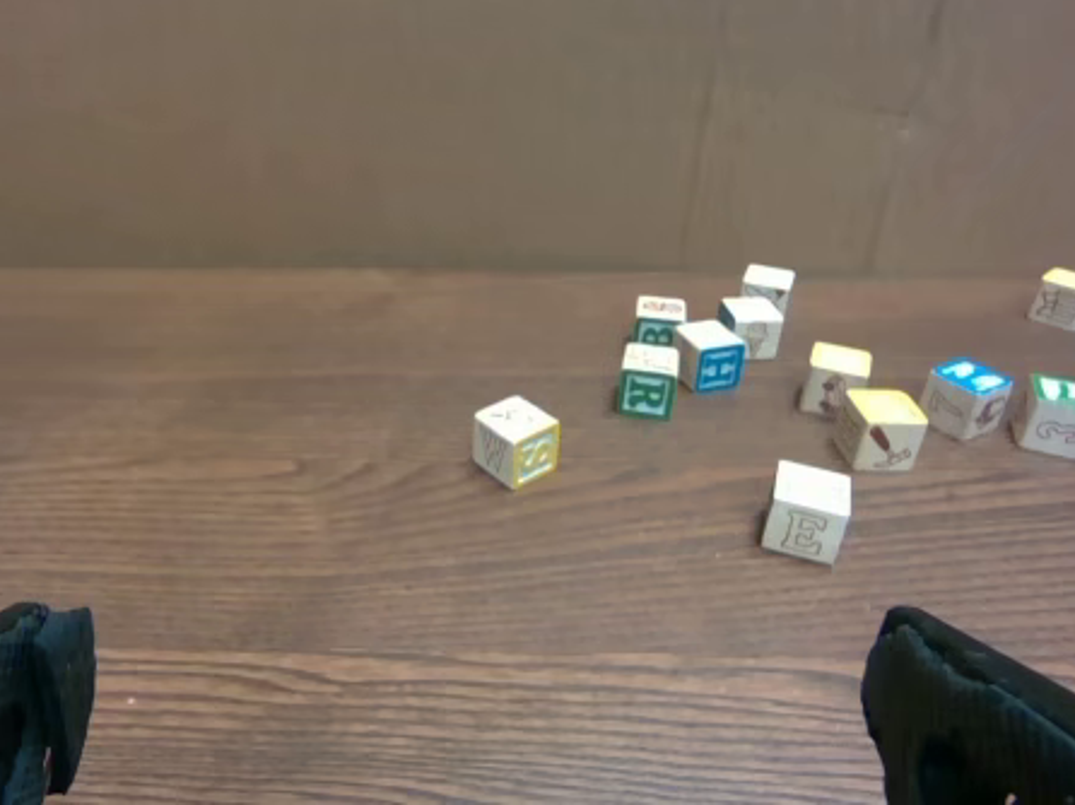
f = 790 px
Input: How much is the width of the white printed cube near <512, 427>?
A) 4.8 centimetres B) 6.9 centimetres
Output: A) 4.8 centimetres
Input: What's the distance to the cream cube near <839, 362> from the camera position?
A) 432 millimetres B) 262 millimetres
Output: A) 432 millimetres
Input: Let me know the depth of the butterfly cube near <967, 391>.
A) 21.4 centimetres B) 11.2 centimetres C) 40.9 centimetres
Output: C) 40.9 centimetres
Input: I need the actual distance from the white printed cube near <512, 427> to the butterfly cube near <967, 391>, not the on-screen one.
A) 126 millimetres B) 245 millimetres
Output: B) 245 millimetres
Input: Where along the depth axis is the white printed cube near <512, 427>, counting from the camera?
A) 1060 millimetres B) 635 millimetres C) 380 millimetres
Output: C) 380 millimetres
